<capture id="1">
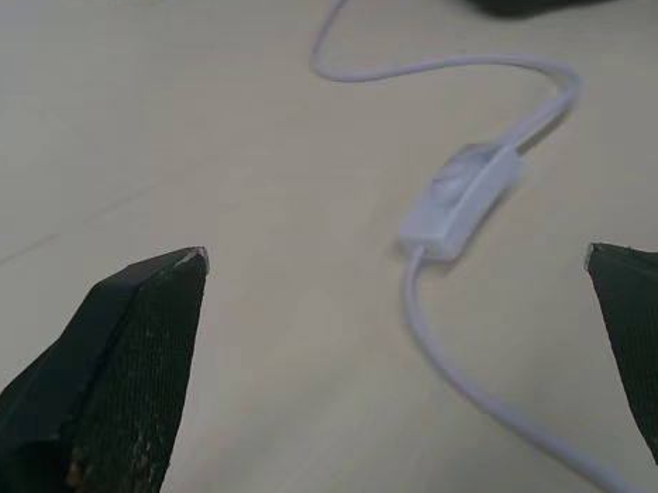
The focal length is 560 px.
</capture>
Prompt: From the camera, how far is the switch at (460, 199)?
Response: 20.7 cm

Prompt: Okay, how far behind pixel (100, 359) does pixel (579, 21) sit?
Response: 25.3 cm

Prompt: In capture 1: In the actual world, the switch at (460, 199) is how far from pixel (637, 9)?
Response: 22.2 cm

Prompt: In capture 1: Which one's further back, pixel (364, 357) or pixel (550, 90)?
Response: pixel (550, 90)

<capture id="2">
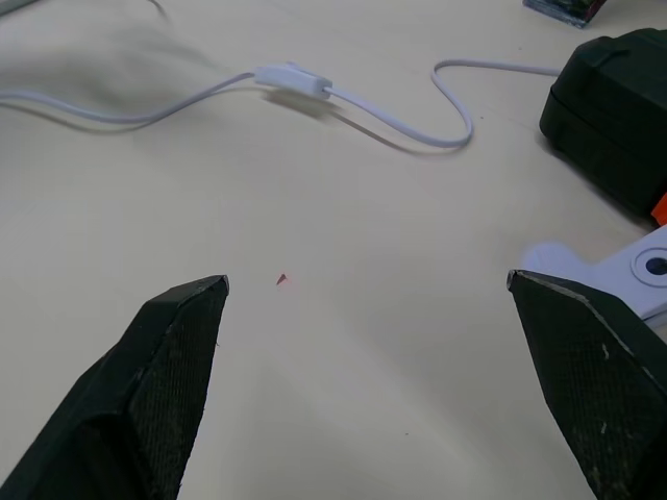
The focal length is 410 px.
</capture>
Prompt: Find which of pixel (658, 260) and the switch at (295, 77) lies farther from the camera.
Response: the switch at (295, 77)

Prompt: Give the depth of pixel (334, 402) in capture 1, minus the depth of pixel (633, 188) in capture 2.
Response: -5.8 cm

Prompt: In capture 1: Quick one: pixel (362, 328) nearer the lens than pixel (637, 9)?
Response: yes

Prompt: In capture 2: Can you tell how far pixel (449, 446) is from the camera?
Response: 14.2 cm

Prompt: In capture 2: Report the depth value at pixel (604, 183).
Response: 24.7 cm

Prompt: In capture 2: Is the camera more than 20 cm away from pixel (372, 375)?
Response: no

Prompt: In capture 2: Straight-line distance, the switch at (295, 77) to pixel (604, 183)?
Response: 20.9 cm

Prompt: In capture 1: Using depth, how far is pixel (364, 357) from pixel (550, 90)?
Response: 17.7 cm

